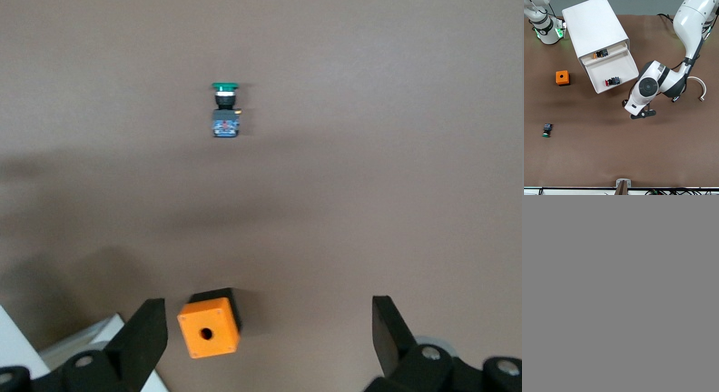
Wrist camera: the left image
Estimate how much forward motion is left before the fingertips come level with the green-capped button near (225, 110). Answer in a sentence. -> Along the tool axis, the green-capped button near (225, 110) sits beyond the tool tip by 36.1 centimeters.
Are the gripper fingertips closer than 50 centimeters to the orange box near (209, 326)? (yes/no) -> Yes
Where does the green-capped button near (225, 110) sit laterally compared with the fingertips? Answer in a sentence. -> To line the gripper up with the green-capped button near (225, 110), it needs to move 8.3 centimeters to the left.
